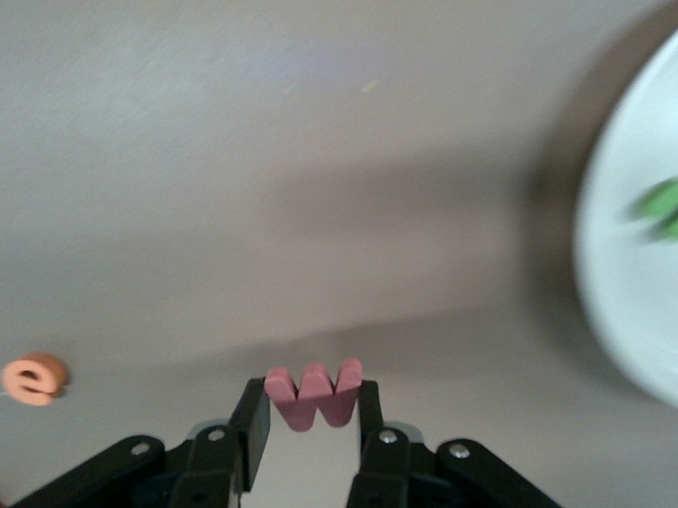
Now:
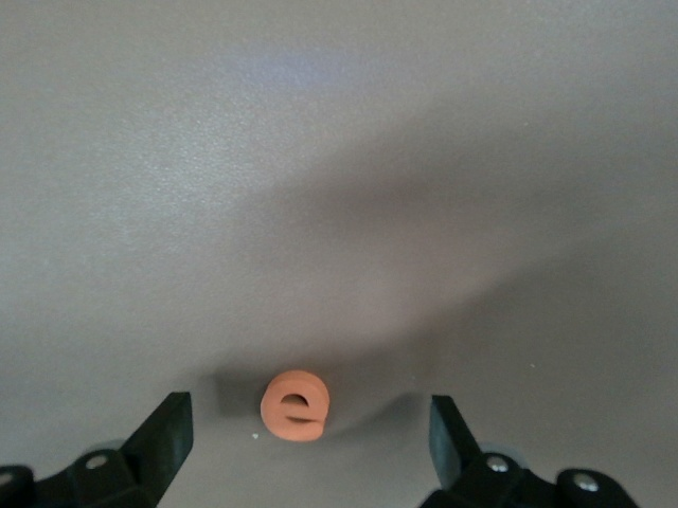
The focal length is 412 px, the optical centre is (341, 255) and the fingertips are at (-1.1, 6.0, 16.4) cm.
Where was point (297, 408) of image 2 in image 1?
[30, 380]
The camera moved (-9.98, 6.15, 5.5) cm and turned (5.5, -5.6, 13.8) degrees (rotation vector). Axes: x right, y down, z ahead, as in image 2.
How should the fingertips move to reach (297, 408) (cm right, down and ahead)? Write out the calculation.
Match in image 1: (30, 380)
Lens distortion: small
With the camera's turn undone = (30, 380) rotated by (-5.5, 5.6, -13.8) degrees = (119, 480)
Disparity in x = 119 - 297 = -178 px
Pixels from centre = 119 - 341 = -222 px
Depth = (focal length × move right - pixels from centre × move ahead) / disparity = (412 × (-9.98) - (-222) × 5.5) / (-178) = (-4111.76 - (-1221)) / (-178) = -2890.76 / (-178) = 16.2 cm
Right of the camera = (x - centre x) × depth / focal length = (297 - 341) × 16.2 / 412 = -1.7 cm
Down from the camera = (y - centre y) × depth / focal length = (408 - 255) × 16.2 / 412 = 6.0 cm
Offset = (right, down, depth) - fingertips = (-1.7, 6.0, 16.2) - (-1.1, 6.0, 16.4) = (-0.6, 0.0, -0.2) cm
Between the fingers? yes
